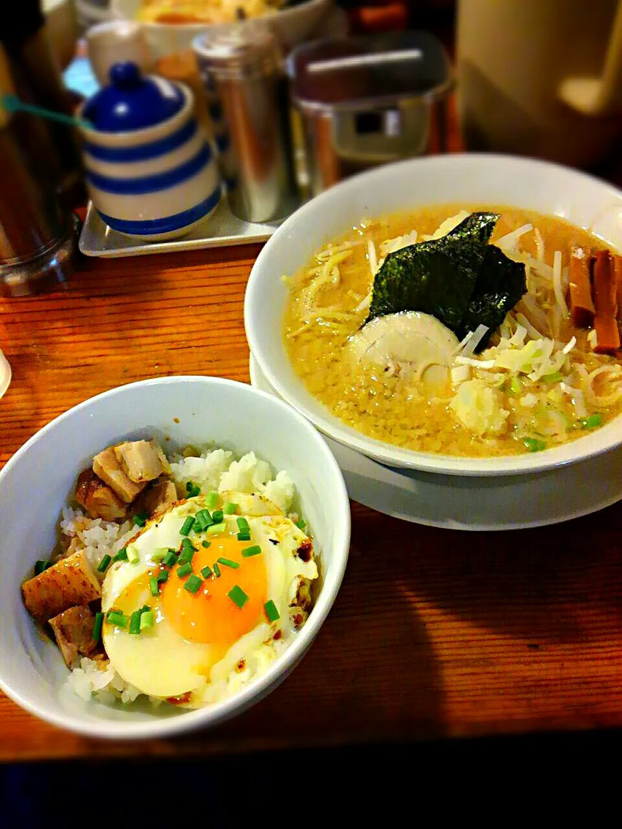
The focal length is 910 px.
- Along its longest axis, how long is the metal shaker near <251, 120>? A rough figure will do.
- 11 cm
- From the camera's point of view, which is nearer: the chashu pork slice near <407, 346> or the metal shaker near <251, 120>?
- the chashu pork slice
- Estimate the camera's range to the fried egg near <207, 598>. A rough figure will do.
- 37 cm
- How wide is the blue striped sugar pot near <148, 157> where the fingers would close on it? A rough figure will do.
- 7 cm
